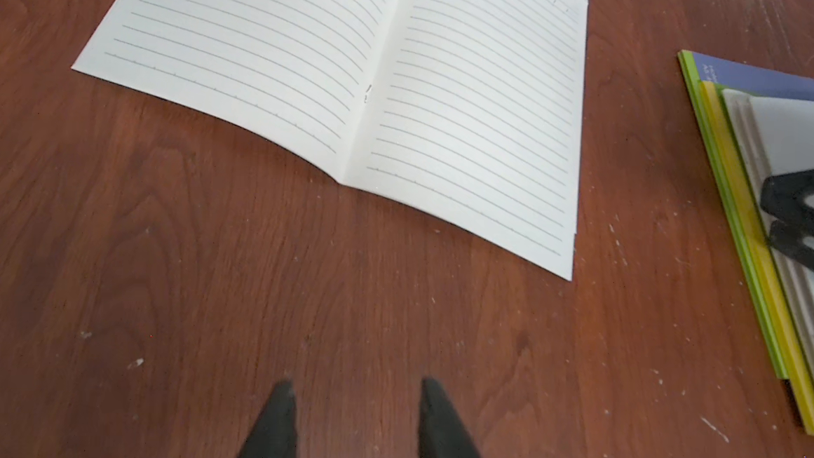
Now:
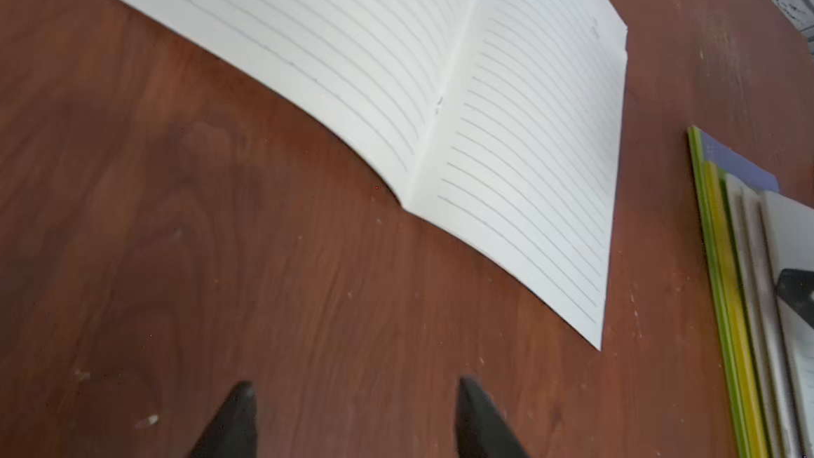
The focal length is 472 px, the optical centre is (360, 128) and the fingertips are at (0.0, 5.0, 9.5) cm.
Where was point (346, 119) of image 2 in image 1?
[274, 125]
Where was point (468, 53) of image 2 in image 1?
[394, 42]
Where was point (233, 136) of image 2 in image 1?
[184, 153]
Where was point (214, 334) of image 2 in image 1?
[182, 298]
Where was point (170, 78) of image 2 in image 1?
[130, 121]
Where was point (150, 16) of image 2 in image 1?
[110, 80]
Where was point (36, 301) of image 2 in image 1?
[50, 288]
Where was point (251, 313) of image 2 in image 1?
[210, 280]
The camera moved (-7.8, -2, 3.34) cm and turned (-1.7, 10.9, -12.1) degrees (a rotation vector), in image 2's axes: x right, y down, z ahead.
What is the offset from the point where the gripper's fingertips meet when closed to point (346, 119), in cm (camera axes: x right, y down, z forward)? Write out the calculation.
In image 1: (274, 125)
Lens distortion: small
Corrected for the turn = (274, 125) rotated by (1.7, -10.9, 12.1) degrees = (181, 82)
Shift in x = 181 − 346 = -165 px
Pixels from centre = 181 − 360 = -179 px
Depth = (focal length × move right − pixels from centre × move ahead) / shift = (472 × (-7.8) − (-179) × 3.34) / (-165) = (-3681.6 − (-597.86)) / (-165) = -3083.74 / (-165) = 18.7 cm
Right of the camera = (x − centre x) × depth / focal length = (346 − 360) × 18.7 / 472 = -0.6 cm
Down from the camera = (y − centre y) × depth / focal length = (119 − 128) × 18.7 / 472 = -0.4 cm
From the fingertips = (right, down, depth) − fingertips = (-0.6, -0.4, 18.7) − (0.0, 5.0, 9.5) = (-0.6, -5.4, 9.2) cm
Between the fingers? no
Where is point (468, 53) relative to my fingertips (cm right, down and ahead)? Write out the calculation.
In image 1: (394, 42)
Lens distortion: small
Corrected for the turn = (394, 42) rotated by (1.7, -10.9, 12.1) degrees = (323, 27)
Shift in x = 323 − 468 = -145 px
Pixels from centre = 323 − 360 = -37 px
Depth = (focal length × move right − pixels from centre × move ahead) / shift = (472 × (-7.8) − (-37) × 3.34) / (-145) = (-3681.6 − (-123.58)) / (-145) = -3558.02 / (-145) = 24.5 cm
Right of the camera ≈ 5.7 cm
Down from the camera ≈ -3.7 cm
From the fingertips = (right, down, depth) − fingertips = (5.7, -3.7, 24.5) − (0.0, 5.0, 9.5) = (5.7, -8.7, 15.0) cm
Between the fingers? no
